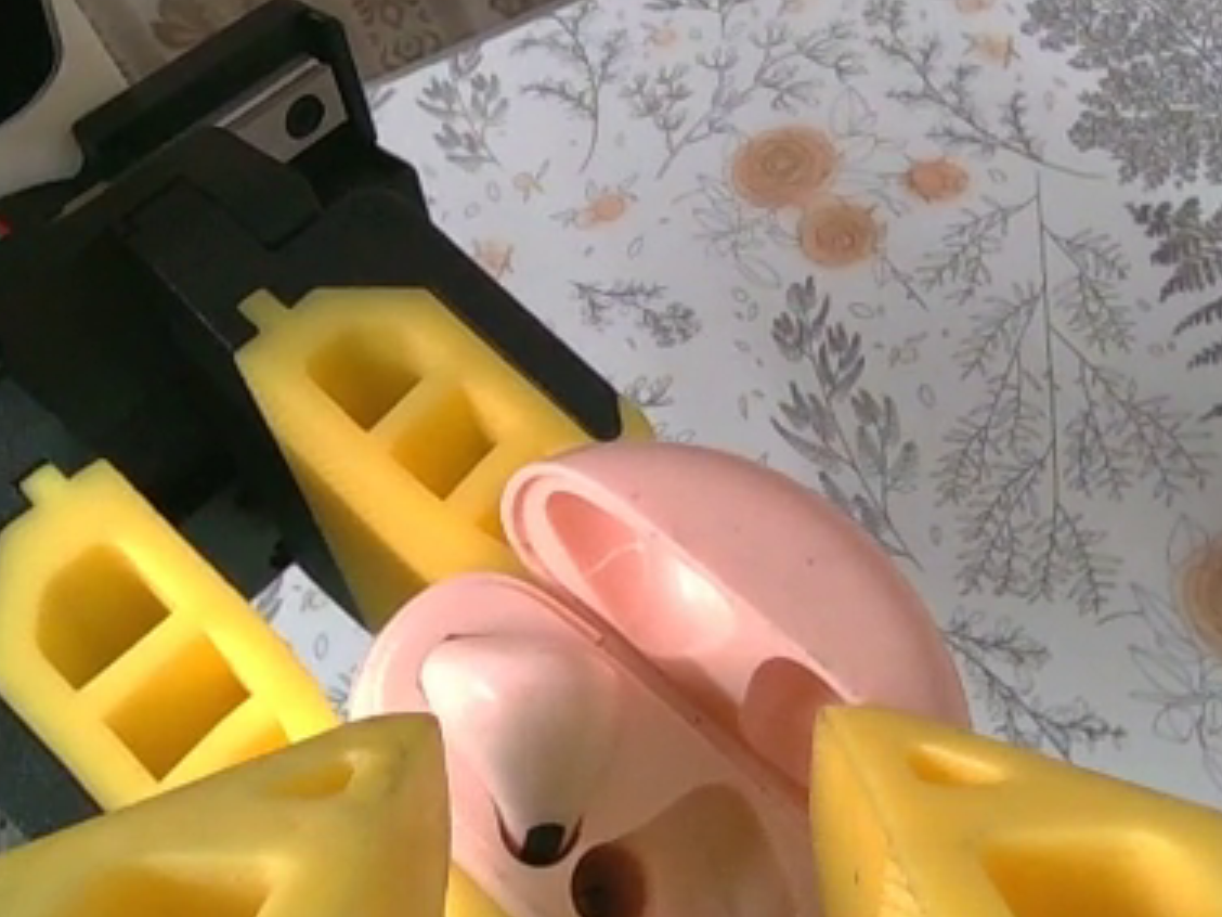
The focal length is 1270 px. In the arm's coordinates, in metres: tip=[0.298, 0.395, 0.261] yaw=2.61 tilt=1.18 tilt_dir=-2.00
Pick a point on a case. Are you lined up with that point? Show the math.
Case: at (654, 808)
Where the gripper would land if it went straight down: (667, 823)
Offset right in the picture ≈ -0.001 m
Offset up in the picture ≈ 0.001 m
Picture right, in the arm's axes = (cos(yaw), sin(yaw)) = (cos(2.61), sin(2.61)) = (-0.862, 0.507)
Picture up, in the arm's axes = (-sin(yaw), cos(yaw)) = (-0.507, -0.862)
Move = offset right × picture right + offset up × picture up = -0.001 × (-0.862, 0.507) + 0.001 × (-0.507, -0.862) = (0.000, -0.001) m
Goal = tip + move = (0.298, 0.395) + (0.000, -0.001) = (0.298, 0.394) m
Distance to move = √(0.000² + (-0.001)²) = 0.001 m
Lined up (within 0.02 m)? 0.001 < 0.02, so yes
